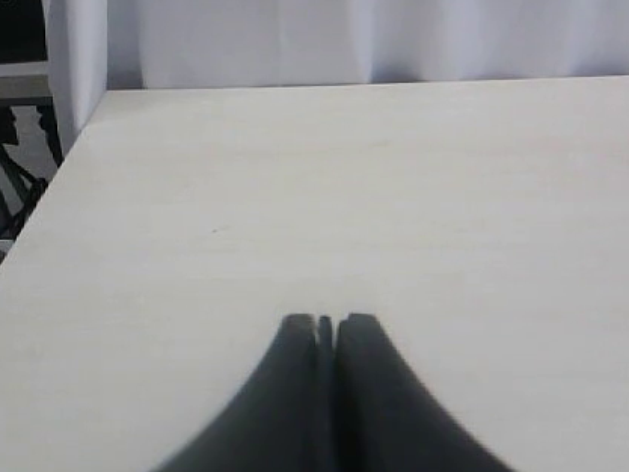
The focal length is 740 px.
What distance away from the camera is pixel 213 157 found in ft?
1.923

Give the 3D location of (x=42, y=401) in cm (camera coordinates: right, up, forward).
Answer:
(-13.5, -8.2, 38.2)

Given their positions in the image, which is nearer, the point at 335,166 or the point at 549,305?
the point at 549,305

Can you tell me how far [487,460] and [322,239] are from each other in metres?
0.411

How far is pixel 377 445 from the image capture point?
0.257 feet

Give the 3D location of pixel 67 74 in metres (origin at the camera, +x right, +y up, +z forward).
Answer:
(-0.217, 0.142, 0.659)

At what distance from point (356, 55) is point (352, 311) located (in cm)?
33.1

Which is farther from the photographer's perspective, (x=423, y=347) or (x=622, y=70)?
(x=622, y=70)

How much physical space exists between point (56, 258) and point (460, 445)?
0.441m

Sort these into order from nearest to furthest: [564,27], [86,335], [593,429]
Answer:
[593,429], [86,335], [564,27]

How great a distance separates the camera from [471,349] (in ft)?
1.304

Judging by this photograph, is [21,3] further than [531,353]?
Yes

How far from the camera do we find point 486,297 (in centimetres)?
43.1

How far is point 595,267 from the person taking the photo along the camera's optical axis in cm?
45.0

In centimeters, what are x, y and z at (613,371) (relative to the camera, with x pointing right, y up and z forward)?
(15.2, -6.9, 37.9)

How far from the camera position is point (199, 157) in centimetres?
58.7

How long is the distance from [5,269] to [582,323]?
34.8cm

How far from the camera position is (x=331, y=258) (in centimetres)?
47.0

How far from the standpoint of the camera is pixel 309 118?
63.8 centimetres

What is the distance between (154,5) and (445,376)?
0.437m

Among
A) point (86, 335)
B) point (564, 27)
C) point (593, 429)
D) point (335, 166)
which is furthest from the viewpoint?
point (564, 27)

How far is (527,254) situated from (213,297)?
19.6 centimetres

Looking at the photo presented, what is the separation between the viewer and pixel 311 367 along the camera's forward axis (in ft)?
0.317
